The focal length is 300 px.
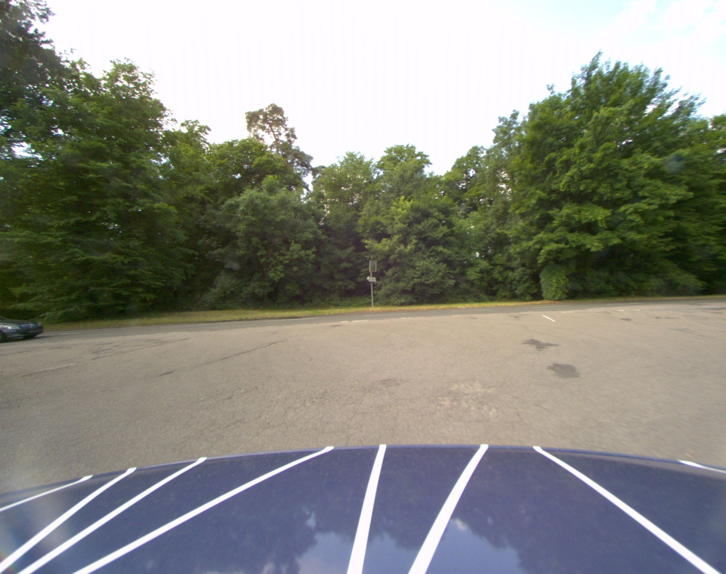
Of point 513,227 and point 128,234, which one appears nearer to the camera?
point 128,234

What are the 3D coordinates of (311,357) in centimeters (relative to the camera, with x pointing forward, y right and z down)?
(791, -131, 184)

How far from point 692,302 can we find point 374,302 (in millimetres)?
24933

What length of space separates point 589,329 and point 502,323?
3.35 metres

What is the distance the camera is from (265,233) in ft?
95.8

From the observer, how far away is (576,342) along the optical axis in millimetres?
7791

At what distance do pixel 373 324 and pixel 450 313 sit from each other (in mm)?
6830

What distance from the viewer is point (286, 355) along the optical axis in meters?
8.39

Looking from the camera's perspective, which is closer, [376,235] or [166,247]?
[166,247]

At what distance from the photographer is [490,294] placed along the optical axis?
1343 inches

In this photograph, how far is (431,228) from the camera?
27780mm

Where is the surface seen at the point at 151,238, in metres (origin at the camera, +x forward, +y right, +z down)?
(25.07, -16.52, -3.75)

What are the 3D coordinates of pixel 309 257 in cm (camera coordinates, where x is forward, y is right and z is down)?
(2768, -471, -264)

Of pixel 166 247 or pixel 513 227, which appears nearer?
pixel 166 247

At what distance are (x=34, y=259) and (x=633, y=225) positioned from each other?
41.8 metres

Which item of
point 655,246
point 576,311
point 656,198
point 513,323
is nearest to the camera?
point 513,323

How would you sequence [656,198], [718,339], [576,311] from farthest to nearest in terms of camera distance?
[656,198], [576,311], [718,339]

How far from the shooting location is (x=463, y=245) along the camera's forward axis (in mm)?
29975

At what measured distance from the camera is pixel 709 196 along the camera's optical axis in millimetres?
24497

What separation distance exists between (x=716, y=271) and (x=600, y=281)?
1679cm

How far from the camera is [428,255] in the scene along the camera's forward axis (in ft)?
92.4

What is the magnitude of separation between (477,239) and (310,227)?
17.8 meters

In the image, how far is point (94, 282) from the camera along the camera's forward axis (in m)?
20.0
